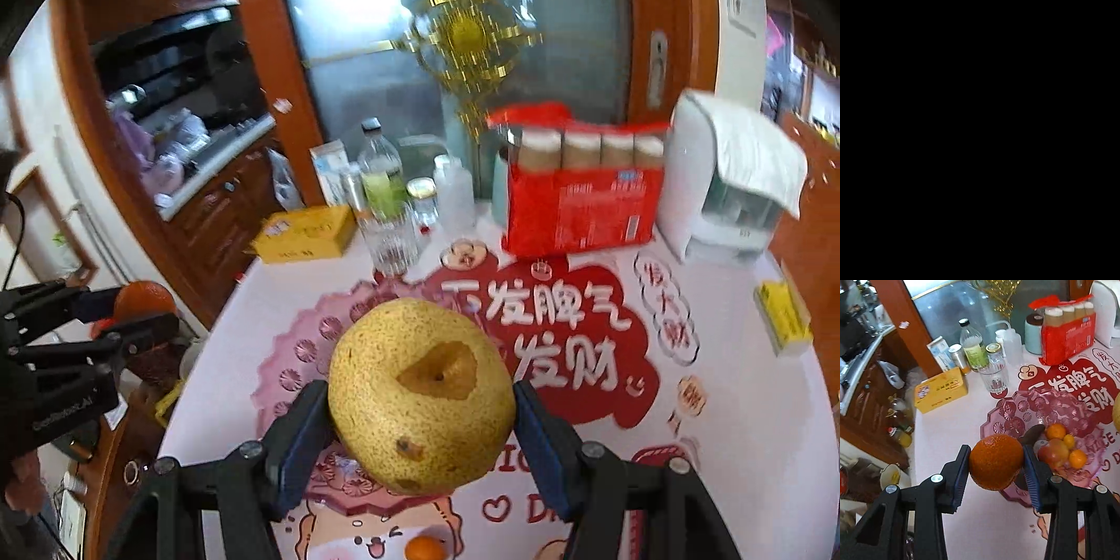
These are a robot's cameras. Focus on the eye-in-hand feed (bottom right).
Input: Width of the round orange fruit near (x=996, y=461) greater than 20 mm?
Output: Yes.
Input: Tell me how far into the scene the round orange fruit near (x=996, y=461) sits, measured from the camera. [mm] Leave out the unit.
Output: 103
